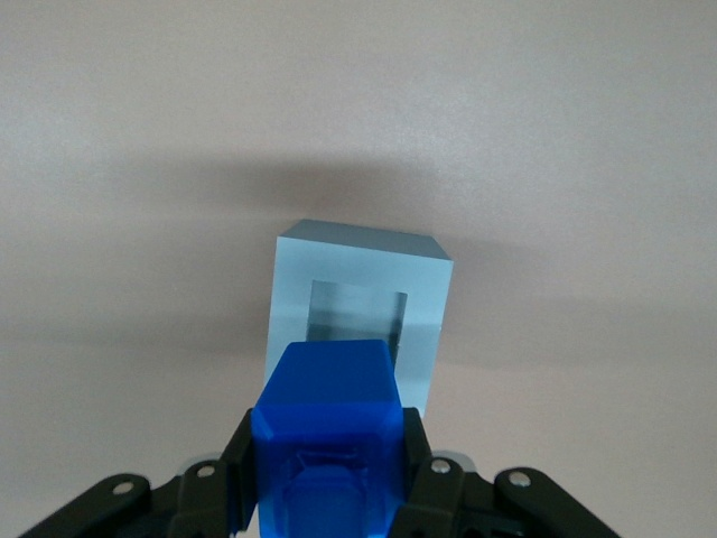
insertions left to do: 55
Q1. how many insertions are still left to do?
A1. there are 55 insertions left to do.

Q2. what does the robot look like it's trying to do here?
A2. it seems to be lining up a blue piece with the light blue block that has a square recess.

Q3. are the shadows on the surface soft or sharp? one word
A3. soft

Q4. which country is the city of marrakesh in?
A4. marrakesh is in morocco.

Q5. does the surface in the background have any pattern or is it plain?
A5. plain, with no printed pattern

Q6. What distance separates the spot at pixel <546, 379> from the camera?
A6. 32.1 cm

